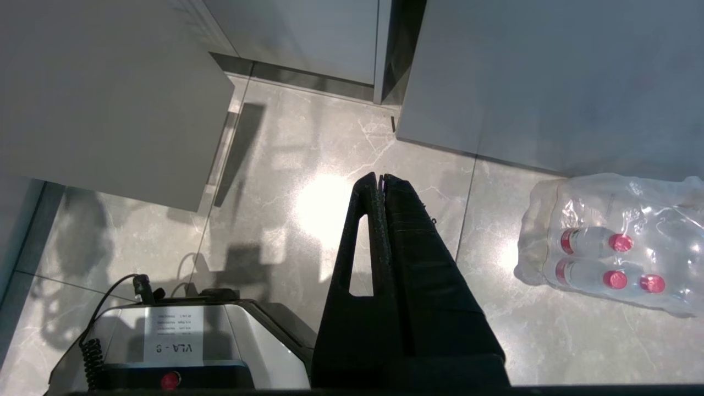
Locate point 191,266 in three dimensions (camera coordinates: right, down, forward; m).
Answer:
(-0.377, 0.159, 0.832)

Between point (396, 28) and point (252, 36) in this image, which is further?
point (252, 36)

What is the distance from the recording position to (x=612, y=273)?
639 mm

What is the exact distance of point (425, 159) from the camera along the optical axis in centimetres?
83.8

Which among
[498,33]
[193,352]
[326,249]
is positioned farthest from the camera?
[326,249]

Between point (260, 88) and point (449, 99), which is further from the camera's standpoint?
point (260, 88)

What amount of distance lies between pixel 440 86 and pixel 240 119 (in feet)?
1.716

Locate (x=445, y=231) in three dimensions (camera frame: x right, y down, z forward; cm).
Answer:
(21.3, 7.5, 81.4)

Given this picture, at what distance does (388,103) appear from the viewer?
2.810 feet

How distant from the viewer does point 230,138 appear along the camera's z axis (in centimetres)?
86.9

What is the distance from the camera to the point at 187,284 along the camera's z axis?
0.827 m

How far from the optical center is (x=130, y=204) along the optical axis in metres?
0.854

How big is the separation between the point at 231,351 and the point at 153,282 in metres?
0.384

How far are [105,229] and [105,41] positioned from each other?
0.571 meters

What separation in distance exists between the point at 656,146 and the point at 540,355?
0.479m

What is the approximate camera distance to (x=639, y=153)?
60.2cm

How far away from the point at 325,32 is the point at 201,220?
514mm

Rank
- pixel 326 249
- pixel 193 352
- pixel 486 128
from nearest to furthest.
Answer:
pixel 193 352 → pixel 486 128 → pixel 326 249

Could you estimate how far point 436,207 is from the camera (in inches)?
32.37

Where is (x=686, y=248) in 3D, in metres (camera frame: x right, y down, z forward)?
(0.569, 0.085, 0.592)

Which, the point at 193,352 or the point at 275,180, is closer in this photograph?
the point at 193,352

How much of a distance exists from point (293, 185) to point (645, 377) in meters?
0.882

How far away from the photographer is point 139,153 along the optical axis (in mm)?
534
